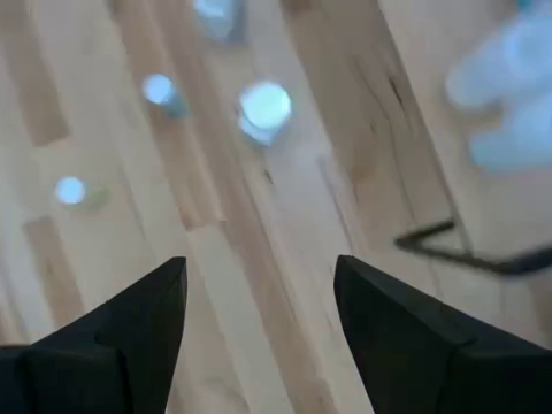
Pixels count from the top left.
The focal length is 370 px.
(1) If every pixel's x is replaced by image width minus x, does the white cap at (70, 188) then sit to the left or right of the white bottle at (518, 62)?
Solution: Right
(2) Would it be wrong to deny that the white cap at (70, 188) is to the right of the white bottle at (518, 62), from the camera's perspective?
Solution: No
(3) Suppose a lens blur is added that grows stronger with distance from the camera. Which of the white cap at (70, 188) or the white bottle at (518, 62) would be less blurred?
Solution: The white bottle
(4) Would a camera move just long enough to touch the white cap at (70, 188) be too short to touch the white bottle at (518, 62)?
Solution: No
